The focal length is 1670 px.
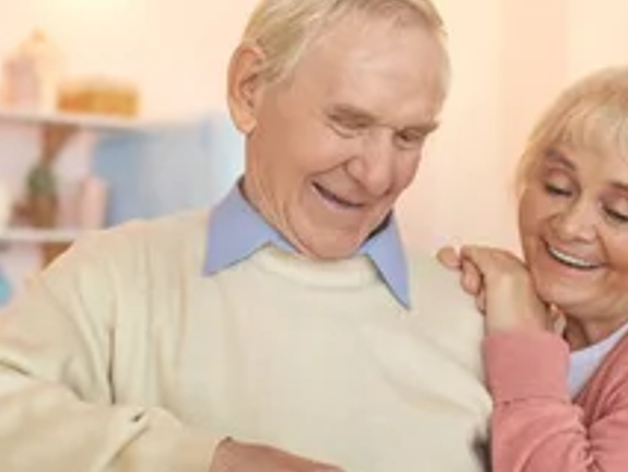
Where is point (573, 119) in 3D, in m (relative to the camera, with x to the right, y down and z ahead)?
(0.23, -0.10, 1.51)

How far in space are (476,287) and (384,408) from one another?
0.62 ft

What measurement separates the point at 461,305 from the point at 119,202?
3.63m

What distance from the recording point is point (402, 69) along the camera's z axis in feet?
4.38

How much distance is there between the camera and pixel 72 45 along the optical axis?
5101 mm

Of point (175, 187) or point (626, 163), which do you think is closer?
point (626, 163)

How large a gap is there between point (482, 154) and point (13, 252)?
142 centimetres

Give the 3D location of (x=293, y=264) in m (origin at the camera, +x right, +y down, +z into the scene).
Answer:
(-0.02, 0.02, 1.38)

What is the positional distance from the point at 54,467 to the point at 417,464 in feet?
1.11

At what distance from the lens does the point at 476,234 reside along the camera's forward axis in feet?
16.3

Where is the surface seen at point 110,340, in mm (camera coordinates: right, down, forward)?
(-160, 82, 1314)

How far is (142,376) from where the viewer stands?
1322 mm

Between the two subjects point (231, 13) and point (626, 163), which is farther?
point (231, 13)

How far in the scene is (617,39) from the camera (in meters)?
4.67

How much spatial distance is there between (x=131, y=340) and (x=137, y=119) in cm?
373

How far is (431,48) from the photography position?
4.45 ft

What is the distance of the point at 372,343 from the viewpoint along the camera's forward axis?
4.53ft

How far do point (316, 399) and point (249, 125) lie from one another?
0.24 metres

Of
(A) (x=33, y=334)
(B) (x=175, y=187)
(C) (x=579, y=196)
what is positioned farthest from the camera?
(B) (x=175, y=187)

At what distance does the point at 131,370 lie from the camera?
1.32 m

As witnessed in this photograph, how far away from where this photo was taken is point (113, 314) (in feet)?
4.31

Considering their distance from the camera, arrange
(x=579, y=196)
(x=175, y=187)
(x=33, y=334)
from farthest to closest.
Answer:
(x=175, y=187)
(x=579, y=196)
(x=33, y=334)
